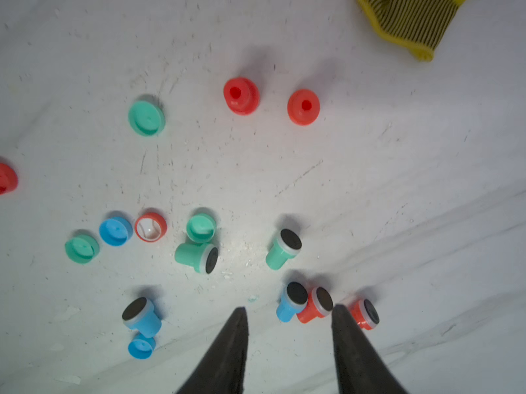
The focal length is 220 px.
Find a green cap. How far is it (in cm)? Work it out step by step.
Location: (81, 247)
Endpoints: (70, 258), (93, 238)
Apparent size = √((93 - 70)² + (258 - 238)²) = 30 px
Physical size ≈ 3.1 cm
Distance from the camera = focal length · physical size / apparent size = 220 · 3.1 / 30 = 22.7 cm
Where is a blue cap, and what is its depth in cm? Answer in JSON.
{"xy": [116, 229], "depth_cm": 21.3}
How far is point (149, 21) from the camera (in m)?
0.171
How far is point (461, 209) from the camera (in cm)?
21.9
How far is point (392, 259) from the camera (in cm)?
23.2
